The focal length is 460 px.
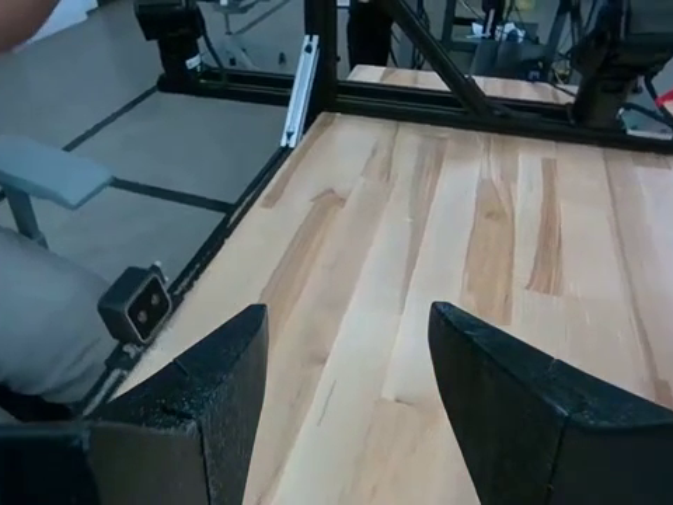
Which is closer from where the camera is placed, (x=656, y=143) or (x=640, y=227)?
(x=640, y=227)

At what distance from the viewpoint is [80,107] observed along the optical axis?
266.5cm

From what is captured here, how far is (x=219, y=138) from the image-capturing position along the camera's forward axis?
2359 millimetres

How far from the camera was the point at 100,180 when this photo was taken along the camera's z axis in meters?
0.70

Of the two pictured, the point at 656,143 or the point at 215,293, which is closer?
the point at 215,293

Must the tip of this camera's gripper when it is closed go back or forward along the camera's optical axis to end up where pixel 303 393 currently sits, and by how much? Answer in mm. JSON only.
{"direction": "forward", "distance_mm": 227}

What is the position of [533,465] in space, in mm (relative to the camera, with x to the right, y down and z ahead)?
(29, 32, 69)

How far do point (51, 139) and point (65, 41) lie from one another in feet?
5.86

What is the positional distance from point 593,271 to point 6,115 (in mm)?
3198

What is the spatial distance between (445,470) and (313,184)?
33.9 cm

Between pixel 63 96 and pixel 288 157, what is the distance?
2900mm

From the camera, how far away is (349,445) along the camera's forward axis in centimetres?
30.8

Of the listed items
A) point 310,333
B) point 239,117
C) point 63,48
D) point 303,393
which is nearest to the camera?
point 303,393

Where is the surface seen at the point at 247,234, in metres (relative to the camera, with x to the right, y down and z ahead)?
(-0.092, -0.018, 0.468)

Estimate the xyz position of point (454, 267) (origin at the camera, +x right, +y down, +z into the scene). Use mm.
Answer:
(110, 14, 433)

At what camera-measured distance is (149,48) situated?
11.183 feet

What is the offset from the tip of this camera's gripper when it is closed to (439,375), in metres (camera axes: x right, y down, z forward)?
(0.017, 0.008, -0.008)

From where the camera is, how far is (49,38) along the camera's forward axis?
363.4 cm

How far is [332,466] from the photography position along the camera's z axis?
29.8cm

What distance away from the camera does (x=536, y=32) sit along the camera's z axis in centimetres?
289.9

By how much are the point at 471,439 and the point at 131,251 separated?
179.8cm

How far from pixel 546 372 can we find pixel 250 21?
3.67m

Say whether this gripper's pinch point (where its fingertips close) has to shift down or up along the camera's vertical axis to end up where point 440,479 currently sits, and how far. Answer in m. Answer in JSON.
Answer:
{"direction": "down", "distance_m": 0.125}

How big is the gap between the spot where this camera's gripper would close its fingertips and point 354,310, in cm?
28.7

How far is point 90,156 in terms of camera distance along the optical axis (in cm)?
223.7

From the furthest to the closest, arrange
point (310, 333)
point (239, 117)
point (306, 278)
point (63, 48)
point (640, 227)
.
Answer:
point (63, 48) → point (239, 117) → point (640, 227) → point (306, 278) → point (310, 333)

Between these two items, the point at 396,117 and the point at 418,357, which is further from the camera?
the point at 396,117
